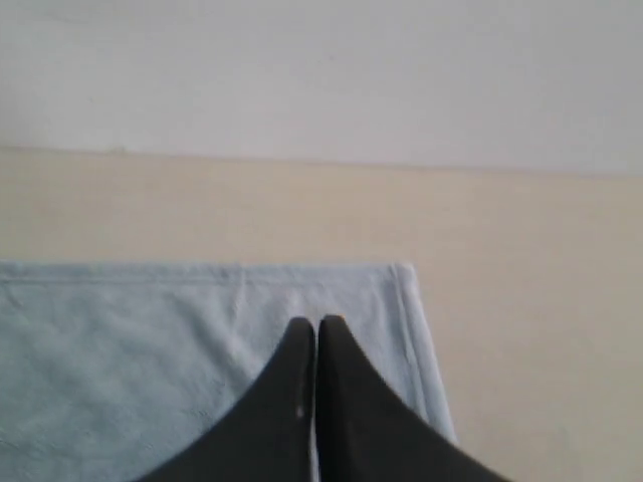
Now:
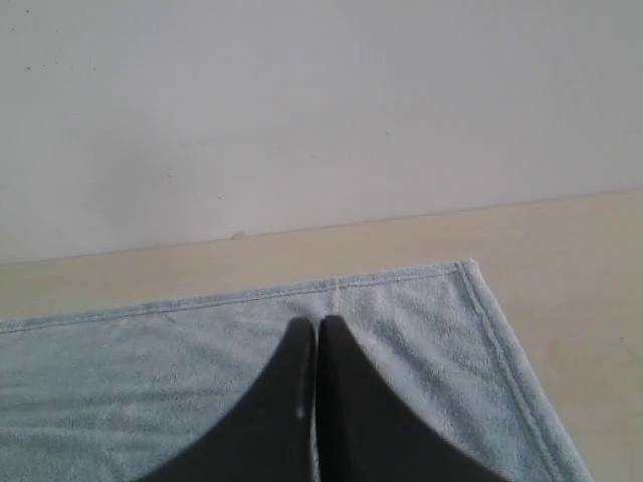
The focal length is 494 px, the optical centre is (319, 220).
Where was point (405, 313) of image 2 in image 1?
hidden
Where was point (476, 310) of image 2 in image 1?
[407, 356]
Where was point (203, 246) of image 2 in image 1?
[73, 165]
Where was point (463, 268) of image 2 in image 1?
[399, 280]
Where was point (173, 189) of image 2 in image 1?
[27, 85]
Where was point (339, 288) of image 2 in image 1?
[245, 284]
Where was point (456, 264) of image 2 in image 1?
[390, 269]
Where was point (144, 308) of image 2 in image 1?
out of view
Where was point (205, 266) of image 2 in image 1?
[72, 204]
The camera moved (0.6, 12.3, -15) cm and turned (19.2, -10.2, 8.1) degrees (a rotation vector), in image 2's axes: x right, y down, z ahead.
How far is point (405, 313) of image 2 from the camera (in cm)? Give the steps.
In image 1: hidden, so can't triangulate
Estimated depth ≈ 47.5 cm
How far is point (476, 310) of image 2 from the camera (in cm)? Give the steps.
In image 1: (407, 356)
Lens distortion: small
Without the rotation = (407, 356) rotated by (-19.2, 10.2, -8.1) degrees = (563, 550)
Shift in y = 550 - 310 = 240 px
Pixels from centre = 550 - 220 = 330 px
Depth = (focal length * move down - pixels from centre * move ahead) / shift = (494 * 12.3 - 330 * (-15)) / 240 = (6076.2 - (-4950)) / 240 = 11026.2 / 240 = 45.9 cm
